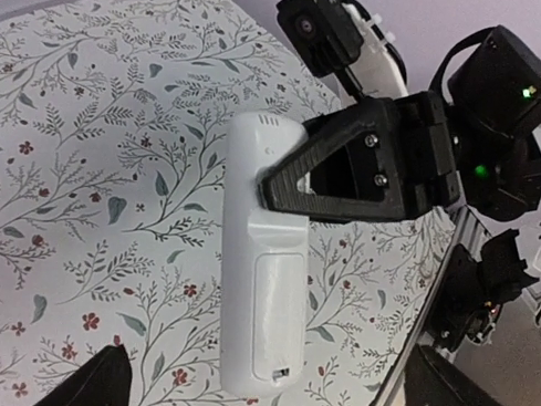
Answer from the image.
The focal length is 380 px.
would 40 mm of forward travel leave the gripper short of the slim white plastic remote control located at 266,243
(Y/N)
Y
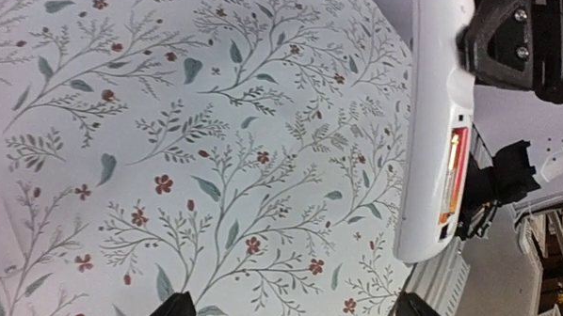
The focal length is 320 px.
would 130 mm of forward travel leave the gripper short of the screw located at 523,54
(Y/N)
N
